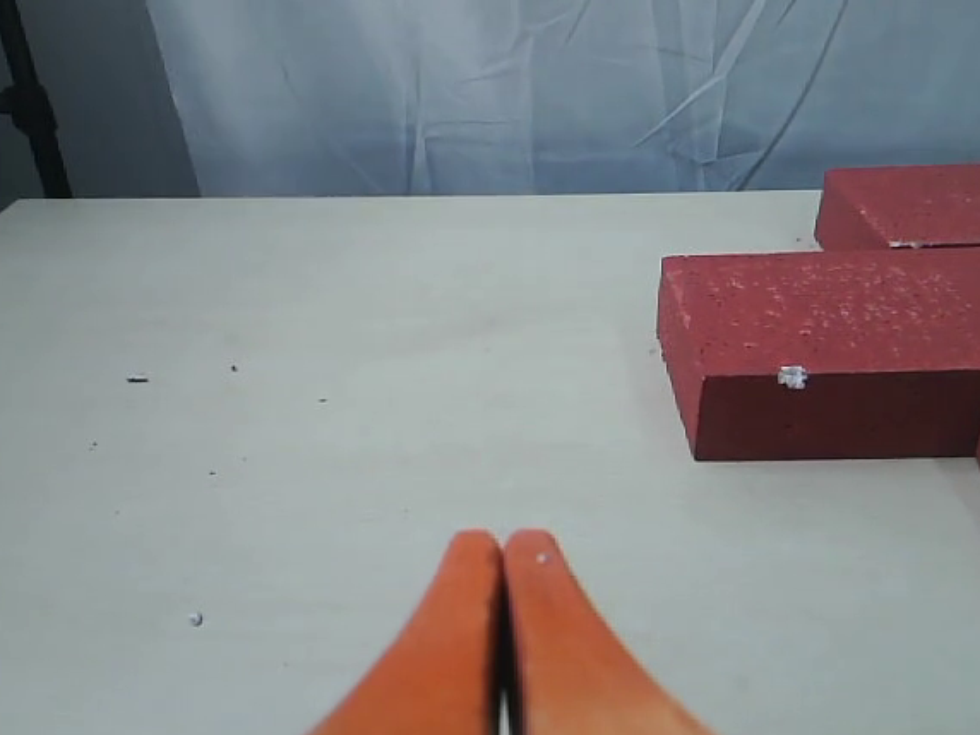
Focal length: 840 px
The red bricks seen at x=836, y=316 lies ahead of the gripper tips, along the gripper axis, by 0.292 metres.
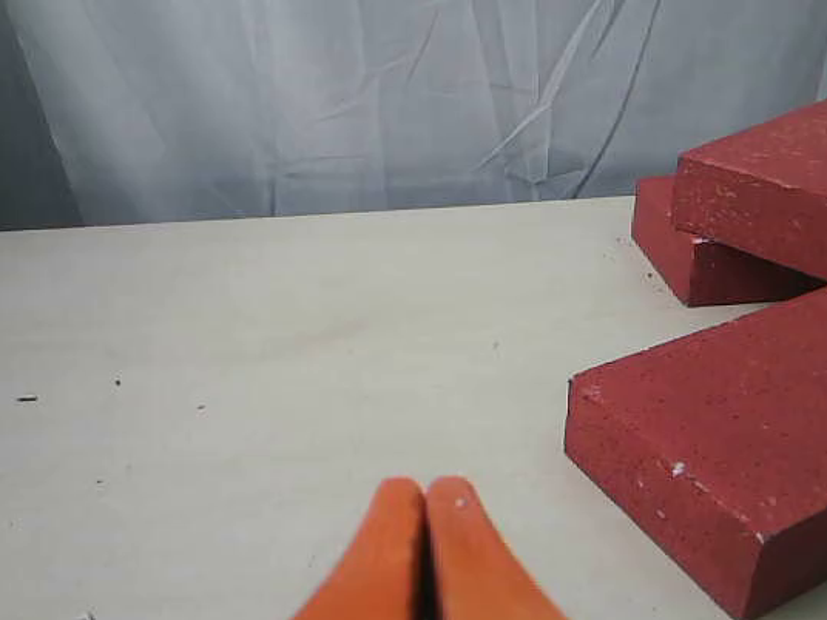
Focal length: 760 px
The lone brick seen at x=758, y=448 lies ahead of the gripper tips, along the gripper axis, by 0.181 metres.
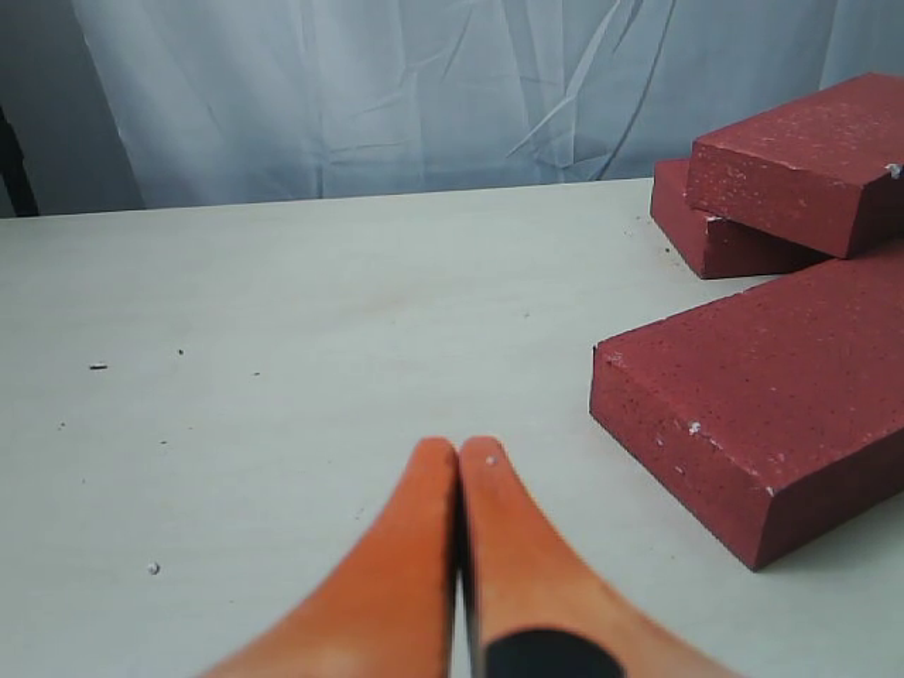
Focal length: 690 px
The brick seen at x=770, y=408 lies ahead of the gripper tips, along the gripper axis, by 0.180 metres.
